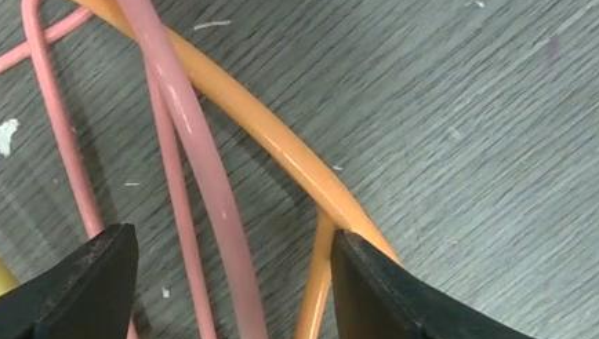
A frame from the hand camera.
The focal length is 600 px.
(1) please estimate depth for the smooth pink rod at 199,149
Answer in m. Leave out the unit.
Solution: 0.130
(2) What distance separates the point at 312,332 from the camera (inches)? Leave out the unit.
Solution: 6.6
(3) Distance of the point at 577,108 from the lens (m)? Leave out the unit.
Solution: 0.168
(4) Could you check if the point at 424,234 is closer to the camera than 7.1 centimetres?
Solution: nope
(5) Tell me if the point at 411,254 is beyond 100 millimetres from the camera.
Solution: yep
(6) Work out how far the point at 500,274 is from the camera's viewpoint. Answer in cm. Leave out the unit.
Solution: 17.6
